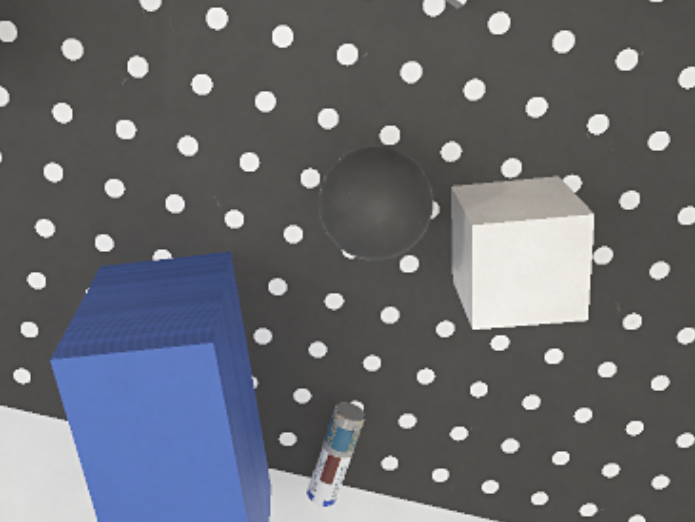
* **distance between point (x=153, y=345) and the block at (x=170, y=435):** 4 cm
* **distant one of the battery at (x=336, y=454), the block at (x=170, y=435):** the battery
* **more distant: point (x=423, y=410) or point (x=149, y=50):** point (x=423, y=410)
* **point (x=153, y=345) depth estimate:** 26 cm
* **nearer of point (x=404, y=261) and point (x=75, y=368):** point (x=75, y=368)
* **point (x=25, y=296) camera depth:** 33 cm
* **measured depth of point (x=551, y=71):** 31 cm
